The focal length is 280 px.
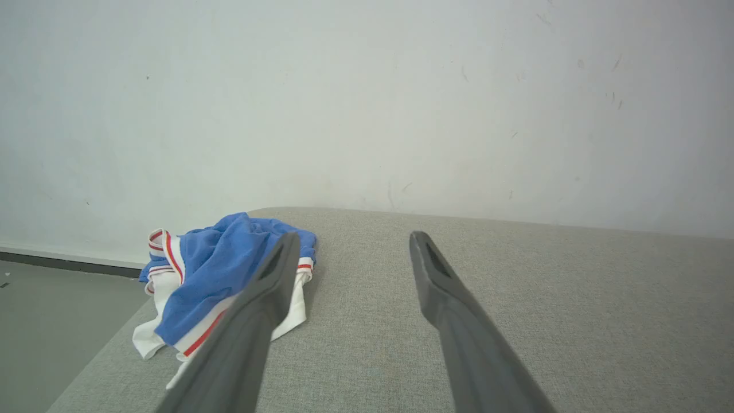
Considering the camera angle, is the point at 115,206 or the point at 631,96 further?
the point at 115,206

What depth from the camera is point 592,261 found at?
36.7cm

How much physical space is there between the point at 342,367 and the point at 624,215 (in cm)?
69.5

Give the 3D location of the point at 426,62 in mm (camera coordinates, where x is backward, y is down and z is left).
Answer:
(-510, -248, -112)

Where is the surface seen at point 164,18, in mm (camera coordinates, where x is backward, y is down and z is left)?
(-515, -342, 376)

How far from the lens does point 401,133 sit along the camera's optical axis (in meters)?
0.575

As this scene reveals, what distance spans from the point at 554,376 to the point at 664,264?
29.2cm

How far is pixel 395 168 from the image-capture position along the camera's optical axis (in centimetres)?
60.9

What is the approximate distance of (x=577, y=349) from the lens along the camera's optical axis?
0.802 ft

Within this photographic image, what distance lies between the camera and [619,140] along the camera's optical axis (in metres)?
0.530

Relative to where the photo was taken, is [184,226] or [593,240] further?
[184,226]

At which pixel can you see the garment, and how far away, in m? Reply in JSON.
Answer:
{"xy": [213, 276], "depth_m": 0.264}

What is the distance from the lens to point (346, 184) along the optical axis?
0.642 m

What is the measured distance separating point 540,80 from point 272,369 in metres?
0.594

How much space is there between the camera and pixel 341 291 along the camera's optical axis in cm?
31.1

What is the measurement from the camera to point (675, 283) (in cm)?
32.7

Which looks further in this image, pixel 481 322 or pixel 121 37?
pixel 121 37

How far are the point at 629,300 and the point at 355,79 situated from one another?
515mm
